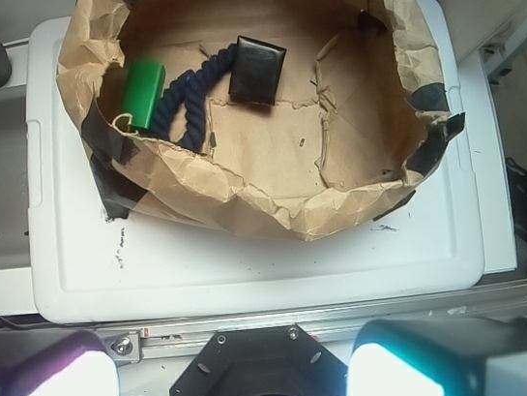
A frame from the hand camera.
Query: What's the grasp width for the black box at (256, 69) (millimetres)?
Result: 40 mm
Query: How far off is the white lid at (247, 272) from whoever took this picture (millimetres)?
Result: 281 mm
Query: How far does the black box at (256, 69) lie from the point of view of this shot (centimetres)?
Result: 26.5 cm
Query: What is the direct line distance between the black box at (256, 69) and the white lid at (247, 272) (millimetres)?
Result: 174 mm
